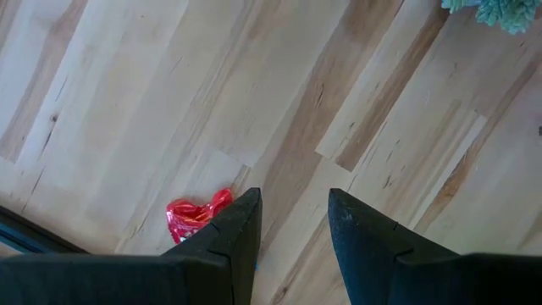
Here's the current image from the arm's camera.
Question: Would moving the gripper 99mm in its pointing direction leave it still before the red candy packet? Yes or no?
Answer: yes

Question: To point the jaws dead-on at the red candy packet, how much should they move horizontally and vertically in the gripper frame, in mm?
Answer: left by 94mm; down by 96mm

